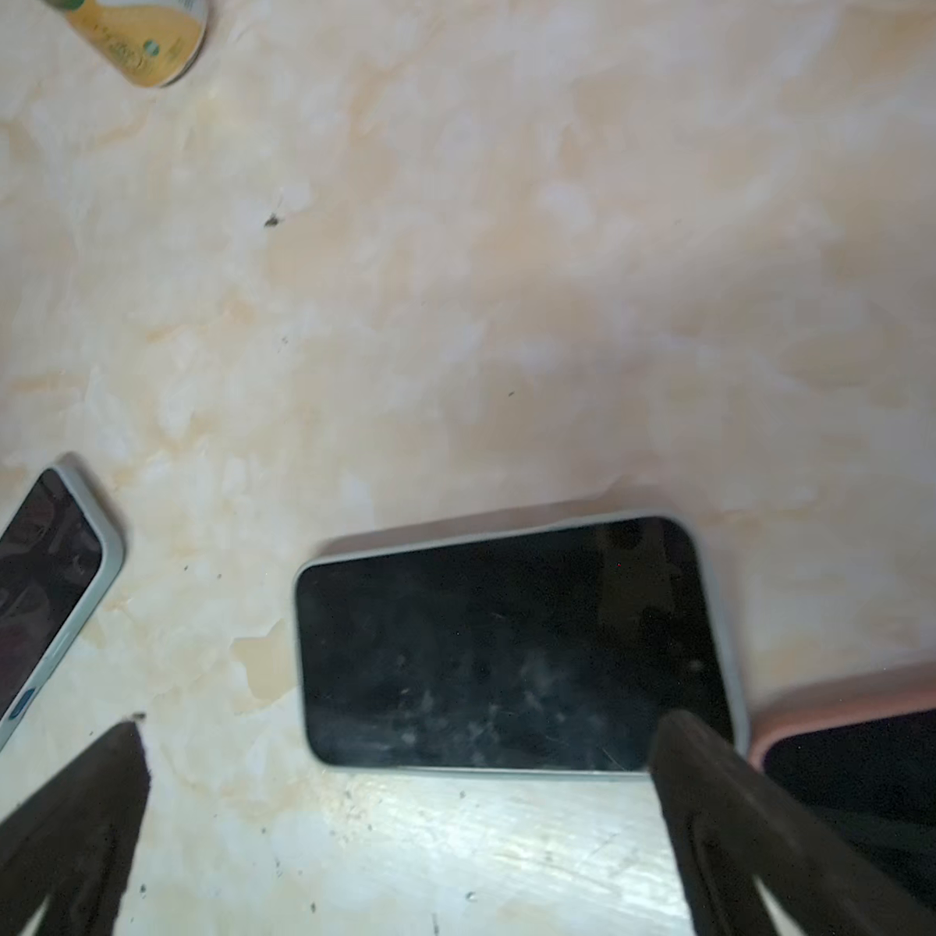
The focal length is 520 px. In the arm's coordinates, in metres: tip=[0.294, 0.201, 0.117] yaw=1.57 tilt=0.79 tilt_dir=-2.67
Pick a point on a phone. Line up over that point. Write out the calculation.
Phone: at (54, 563)
Going straight down, the gripper lands at: (509, 663)
Error right in the image ≈ -0.234 m
Error up in the image ≈ 0.034 m
Image right, in the arm's axes = (cos(yaw), sin(yaw)) = (cos(1.57), sin(1.57)) = (0.001, 1.000)
Image up, in the arm's axes = (-sin(yaw), cos(yaw)) = (-1.000, 0.001)
Move = error right × image right + error up × image up = -0.234 × (0.001, 1.000) + 0.034 × (-1.000, 0.001) = (-0.034, -0.234) m
Goal = tip + move = (0.294, 0.201) + (-0.034, -0.234) = (0.260, -0.033) m
Length of the move = √((-0.034)² + (-0.234)²) = 0.236 m
Lined up before moving (within 0.02 m)? 0.236 ≥ 0.02, so no
